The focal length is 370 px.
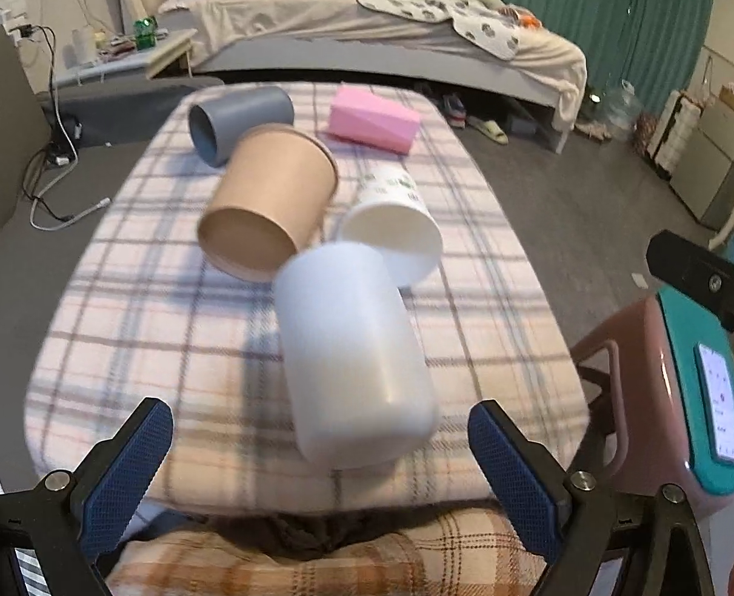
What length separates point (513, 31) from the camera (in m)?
1.235

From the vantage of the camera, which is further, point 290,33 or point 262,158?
point 290,33

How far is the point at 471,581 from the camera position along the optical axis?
0.136 metres

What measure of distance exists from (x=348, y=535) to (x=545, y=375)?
16.9 cm

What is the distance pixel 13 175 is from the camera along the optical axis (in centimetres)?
53.1

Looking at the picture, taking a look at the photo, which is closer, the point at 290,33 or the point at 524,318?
the point at 524,318

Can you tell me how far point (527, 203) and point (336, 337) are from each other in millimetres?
1375

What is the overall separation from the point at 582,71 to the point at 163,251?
191.4 centimetres

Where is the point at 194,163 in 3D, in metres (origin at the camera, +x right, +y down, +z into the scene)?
(-0.183, -0.146, 0.352)

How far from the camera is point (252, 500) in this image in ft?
0.556

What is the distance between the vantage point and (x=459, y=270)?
0.294m

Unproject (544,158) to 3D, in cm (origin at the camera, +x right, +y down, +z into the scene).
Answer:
(91.3, -69.0, 163.8)

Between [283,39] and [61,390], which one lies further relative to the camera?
[283,39]

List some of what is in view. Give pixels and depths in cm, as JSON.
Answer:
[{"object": "brown paper cup", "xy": [273, 201], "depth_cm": 21.5}, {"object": "grey cup", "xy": [236, 123], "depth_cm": 32.3}, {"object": "plaid-covered table", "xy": [139, 344], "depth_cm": 21.2}, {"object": "plain white cup", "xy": [357, 356], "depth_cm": 15.8}]

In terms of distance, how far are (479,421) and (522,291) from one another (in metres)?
0.211

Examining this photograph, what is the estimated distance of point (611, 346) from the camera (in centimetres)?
43.5

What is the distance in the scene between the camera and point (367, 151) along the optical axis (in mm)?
400

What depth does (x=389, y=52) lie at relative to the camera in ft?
4.280
